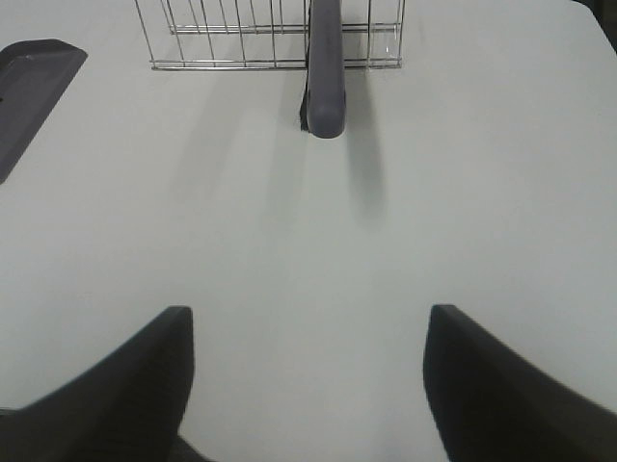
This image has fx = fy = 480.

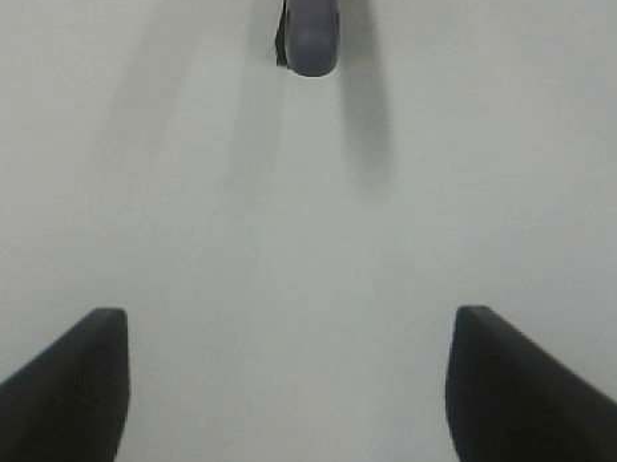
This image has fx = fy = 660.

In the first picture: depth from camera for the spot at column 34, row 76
Somewhere near 583 millimetres.

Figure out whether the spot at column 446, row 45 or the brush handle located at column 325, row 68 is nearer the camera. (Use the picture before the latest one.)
That's the brush handle located at column 325, row 68.

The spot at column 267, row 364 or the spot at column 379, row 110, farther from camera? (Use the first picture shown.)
The spot at column 379, row 110 is deeper.

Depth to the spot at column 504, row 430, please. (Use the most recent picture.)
Maybe 99 millimetres.

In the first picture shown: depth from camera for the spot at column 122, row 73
The depth is 586 millimetres.

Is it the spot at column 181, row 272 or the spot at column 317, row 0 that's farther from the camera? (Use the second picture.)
The farther one is the spot at column 181, row 272.

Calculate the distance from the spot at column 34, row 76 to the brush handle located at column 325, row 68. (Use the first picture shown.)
approx 412 millimetres

